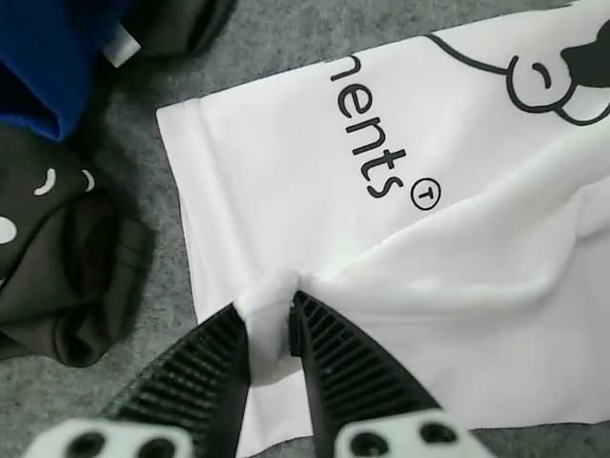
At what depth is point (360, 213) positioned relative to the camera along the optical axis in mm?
169

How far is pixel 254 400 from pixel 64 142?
0.443ft

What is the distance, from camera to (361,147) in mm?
174

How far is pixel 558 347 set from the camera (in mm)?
155

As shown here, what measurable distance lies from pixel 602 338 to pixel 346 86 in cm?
13.2

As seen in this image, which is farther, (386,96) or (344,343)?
(386,96)

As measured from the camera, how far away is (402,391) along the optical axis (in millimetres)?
87

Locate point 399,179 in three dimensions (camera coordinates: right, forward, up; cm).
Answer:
(4.1, 17.1, 1.8)

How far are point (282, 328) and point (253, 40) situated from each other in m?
0.119

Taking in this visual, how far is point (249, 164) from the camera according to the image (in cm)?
18.0

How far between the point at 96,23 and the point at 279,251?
113 millimetres

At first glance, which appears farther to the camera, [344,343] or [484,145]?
[484,145]

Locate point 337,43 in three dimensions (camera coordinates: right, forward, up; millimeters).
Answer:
(17, 175, 73)

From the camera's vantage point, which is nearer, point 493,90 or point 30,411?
point 493,90

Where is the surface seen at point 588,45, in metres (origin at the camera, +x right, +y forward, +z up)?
(0.112, 0.164, 0.068)

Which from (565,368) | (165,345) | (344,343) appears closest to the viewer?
(344,343)

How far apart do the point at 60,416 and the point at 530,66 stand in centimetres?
24.4

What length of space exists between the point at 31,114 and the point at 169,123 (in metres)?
0.053

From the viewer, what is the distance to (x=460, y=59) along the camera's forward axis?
6.66 inches

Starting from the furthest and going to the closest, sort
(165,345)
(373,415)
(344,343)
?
(165,345)
(344,343)
(373,415)

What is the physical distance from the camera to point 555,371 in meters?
0.159

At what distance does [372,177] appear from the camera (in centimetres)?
17.3

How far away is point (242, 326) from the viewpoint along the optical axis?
0.113 m
